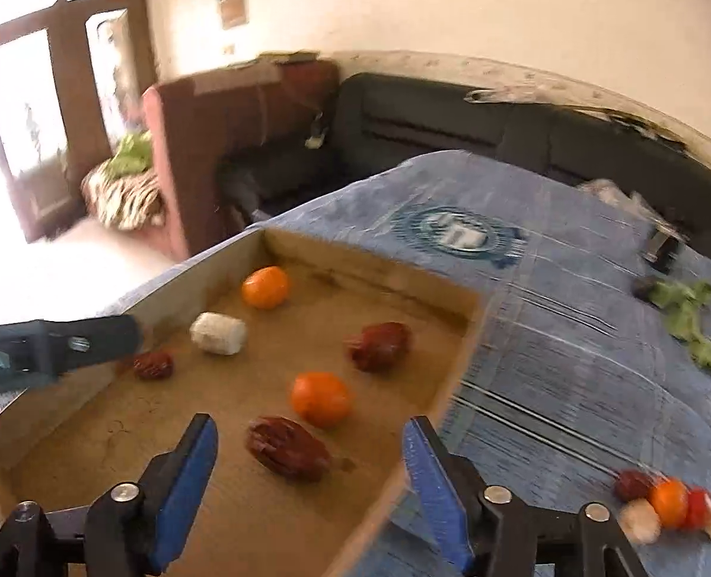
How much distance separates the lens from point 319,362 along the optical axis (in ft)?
0.77

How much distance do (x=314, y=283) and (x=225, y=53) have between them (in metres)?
2.65

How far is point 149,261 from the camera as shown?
172.9 cm

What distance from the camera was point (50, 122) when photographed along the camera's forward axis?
1.96 m

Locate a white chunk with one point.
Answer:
(219,334)

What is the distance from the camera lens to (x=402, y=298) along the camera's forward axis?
10.93 inches

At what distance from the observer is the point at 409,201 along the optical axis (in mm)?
458

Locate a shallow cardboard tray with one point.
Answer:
(456,368)

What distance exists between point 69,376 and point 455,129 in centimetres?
141.6

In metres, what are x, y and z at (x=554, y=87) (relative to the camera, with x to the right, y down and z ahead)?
(0.826, -0.824, 1.150)

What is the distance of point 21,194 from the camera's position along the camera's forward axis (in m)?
1.92

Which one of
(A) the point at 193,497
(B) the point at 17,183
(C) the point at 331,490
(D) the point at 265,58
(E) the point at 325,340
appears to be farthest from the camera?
(B) the point at 17,183

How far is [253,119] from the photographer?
1421 millimetres

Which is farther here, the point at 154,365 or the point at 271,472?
the point at 154,365

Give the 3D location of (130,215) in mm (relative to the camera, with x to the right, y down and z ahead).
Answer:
(-1199, -430, 1676)

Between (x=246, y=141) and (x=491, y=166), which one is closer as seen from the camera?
(x=491, y=166)

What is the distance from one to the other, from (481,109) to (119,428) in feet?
4.67

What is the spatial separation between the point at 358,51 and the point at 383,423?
1.92 m

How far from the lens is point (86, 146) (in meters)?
2.30
